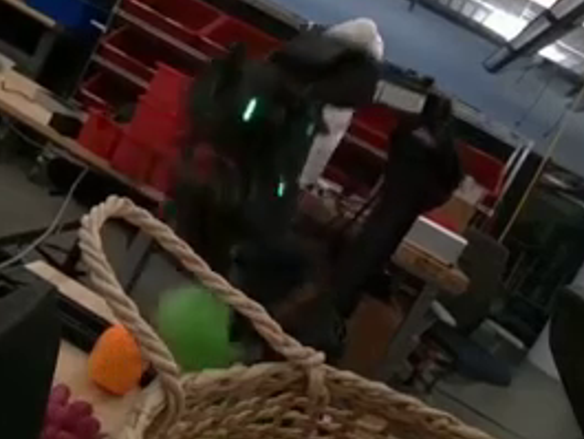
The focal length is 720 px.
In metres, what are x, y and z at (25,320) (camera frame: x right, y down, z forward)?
(-0.035, 0.013, 0.092)

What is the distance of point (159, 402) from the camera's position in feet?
1.159

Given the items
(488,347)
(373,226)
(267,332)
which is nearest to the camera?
(267,332)

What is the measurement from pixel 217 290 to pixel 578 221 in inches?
202.25

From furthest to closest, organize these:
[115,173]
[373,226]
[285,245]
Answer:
[115,173], [373,226], [285,245]

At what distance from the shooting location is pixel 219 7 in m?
4.638

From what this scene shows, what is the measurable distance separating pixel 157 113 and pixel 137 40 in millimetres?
2456

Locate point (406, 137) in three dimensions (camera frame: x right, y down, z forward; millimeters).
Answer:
(121, -87, 768)

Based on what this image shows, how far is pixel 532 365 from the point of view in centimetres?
508.2

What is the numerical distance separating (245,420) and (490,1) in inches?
193.23

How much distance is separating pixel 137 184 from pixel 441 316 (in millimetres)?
1597

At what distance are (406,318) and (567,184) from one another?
9.299 feet

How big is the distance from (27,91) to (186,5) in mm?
2004

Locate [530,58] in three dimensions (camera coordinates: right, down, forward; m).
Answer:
(1.686, -1.148, 5.139)

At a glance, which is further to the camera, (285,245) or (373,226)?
(373,226)

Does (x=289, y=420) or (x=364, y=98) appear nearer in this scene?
(x=289, y=420)

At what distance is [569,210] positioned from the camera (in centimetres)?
513.9

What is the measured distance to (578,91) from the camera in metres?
5.214

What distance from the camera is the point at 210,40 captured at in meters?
4.568

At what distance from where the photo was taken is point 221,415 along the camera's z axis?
0.419 meters

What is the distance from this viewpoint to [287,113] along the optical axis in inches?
23.50

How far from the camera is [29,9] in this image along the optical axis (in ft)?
14.988

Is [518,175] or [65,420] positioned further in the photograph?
[518,175]
